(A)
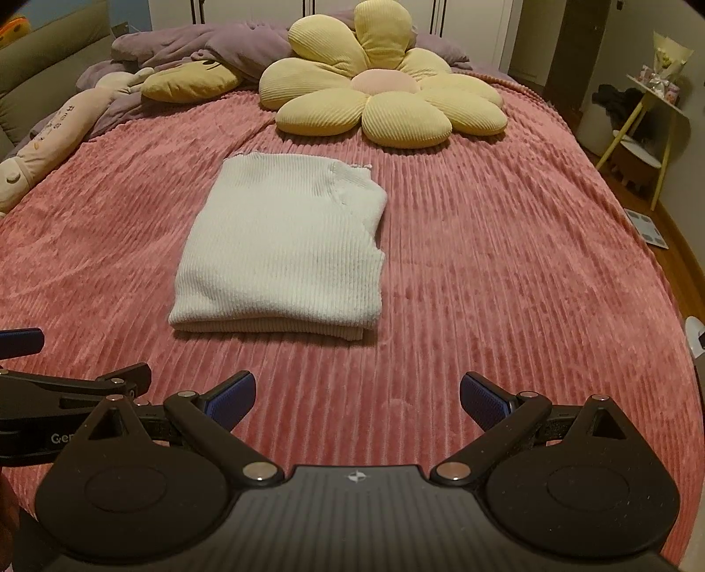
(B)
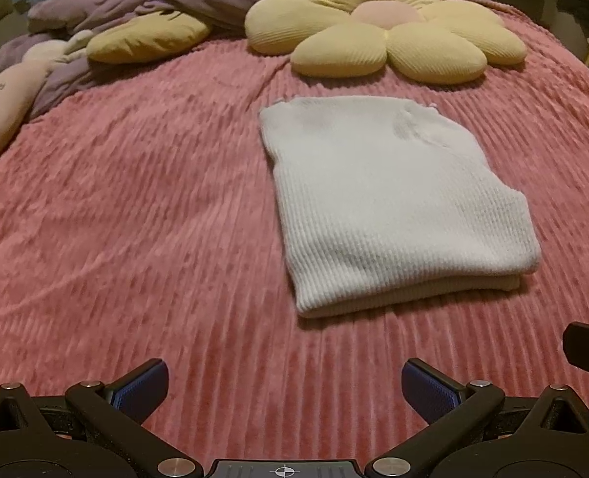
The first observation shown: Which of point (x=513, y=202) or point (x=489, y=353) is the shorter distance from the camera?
point (x=489, y=353)
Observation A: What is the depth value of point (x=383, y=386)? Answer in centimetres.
26.4cm
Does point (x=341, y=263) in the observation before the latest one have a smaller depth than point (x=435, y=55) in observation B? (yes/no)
yes
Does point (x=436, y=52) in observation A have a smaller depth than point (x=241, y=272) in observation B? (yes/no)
no
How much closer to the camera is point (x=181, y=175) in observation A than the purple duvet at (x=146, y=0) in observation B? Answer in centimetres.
31.1cm
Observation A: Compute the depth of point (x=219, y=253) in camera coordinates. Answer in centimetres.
28.9cm
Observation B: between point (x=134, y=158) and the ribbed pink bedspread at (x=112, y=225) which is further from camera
point (x=134, y=158)
